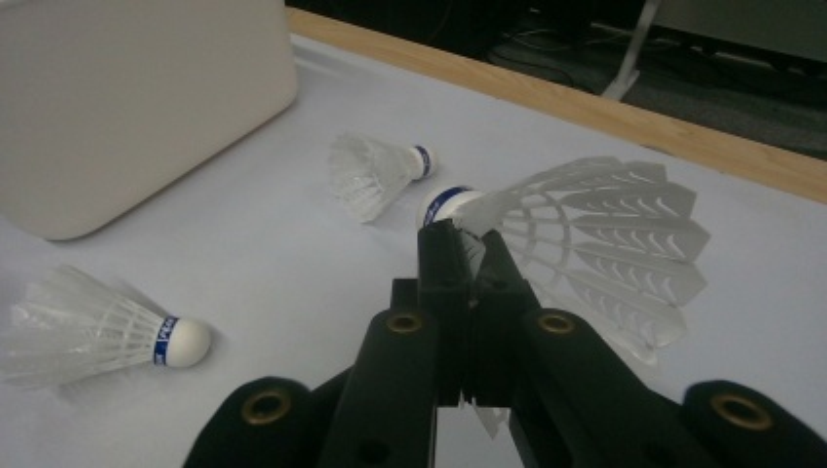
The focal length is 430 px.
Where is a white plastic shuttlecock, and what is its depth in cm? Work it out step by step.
Pixel: (84, 332)
Endpoints: (94, 279), (108, 372)
Apparent span = √((108 − 94)² + (372 − 279)²) = 94 px
Physical span ≈ 4.8 cm
Distance from the camera = focal length × physical span ÷ apparent span = 430 × 4.8 ÷ 94 = 22.0 cm
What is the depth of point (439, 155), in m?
0.359
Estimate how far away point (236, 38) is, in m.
0.313
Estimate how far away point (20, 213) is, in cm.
26.0
